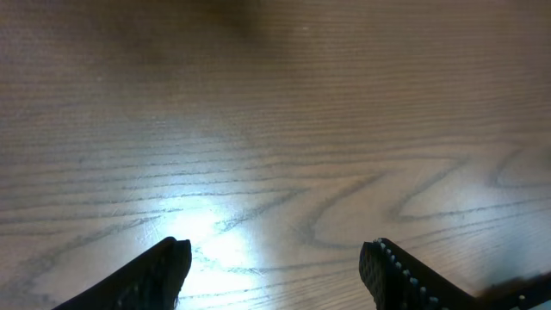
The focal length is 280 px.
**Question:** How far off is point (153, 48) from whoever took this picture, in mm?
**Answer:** I'd estimate 179 mm.

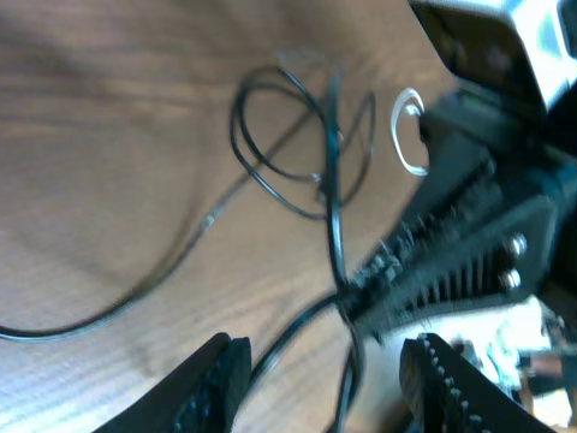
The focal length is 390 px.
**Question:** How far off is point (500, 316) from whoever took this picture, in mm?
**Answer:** I'd estimate 676 mm.

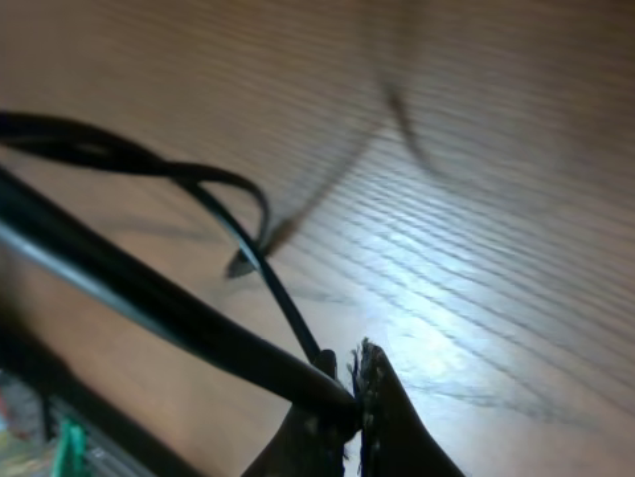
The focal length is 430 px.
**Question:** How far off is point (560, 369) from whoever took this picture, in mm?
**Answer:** I'd estimate 166 mm.

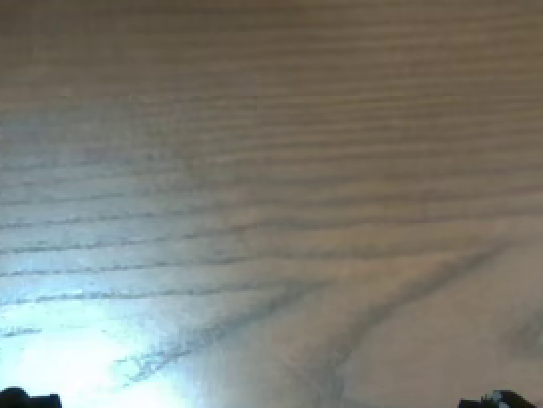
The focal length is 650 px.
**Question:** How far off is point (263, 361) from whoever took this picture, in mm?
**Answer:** I'd estimate 238 mm.

